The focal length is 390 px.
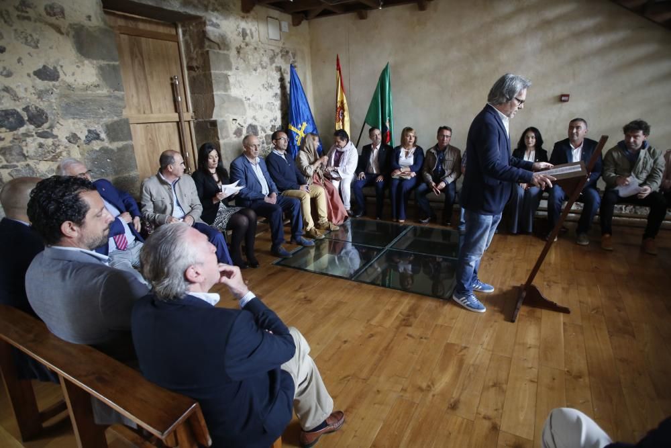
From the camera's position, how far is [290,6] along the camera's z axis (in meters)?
4.78

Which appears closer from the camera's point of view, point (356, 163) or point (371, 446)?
point (371, 446)

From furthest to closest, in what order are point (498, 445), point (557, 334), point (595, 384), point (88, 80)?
1. point (88, 80)
2. point (557, 334)
3. point (595, 384)
4. point (498, 445)

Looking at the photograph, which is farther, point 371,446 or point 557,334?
point 557,334

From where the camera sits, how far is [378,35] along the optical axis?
5082 millimetres

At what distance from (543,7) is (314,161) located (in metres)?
3.03

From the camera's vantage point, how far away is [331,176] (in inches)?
185

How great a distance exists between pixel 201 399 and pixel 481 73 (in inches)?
187

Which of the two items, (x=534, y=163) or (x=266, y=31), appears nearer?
(x=534, y=163)

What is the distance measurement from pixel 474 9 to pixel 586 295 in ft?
11.4

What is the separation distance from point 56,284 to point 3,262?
498mm

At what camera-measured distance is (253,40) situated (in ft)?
14.8

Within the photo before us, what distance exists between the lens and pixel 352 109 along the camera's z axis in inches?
218

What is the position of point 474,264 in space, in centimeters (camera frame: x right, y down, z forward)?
(94, 27, 263)

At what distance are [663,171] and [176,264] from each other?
4251 millimetres

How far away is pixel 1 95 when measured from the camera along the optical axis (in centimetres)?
254

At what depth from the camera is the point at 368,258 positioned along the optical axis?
3533 millimetres

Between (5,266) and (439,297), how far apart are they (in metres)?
2.45

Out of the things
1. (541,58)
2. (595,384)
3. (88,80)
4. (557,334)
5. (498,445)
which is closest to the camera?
(498,445)

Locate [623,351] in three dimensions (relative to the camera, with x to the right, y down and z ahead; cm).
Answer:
(160, 71, 215)

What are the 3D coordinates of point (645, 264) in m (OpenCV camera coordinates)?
(2.59, 0.34, 3.24)

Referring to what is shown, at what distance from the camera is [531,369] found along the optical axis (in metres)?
2.03

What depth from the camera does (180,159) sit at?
118 inches
